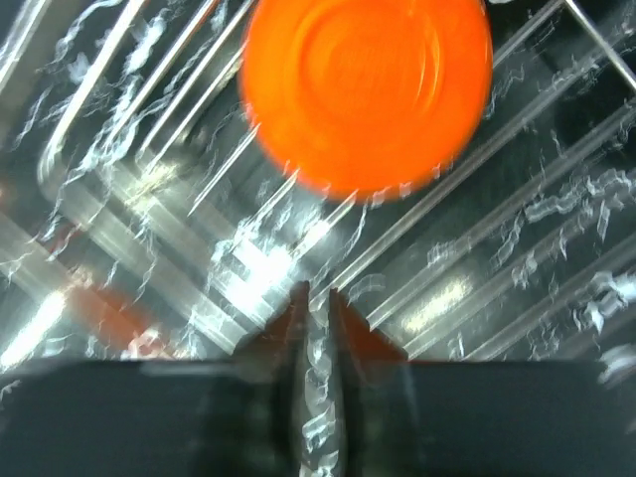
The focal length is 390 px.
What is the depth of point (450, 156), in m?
0.163
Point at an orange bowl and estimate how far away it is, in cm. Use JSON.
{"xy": [365, 91], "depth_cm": 13.8}
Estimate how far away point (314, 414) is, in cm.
29.0
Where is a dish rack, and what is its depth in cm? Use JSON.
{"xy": [142, 189], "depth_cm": 24.7}
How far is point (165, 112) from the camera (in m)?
0.230
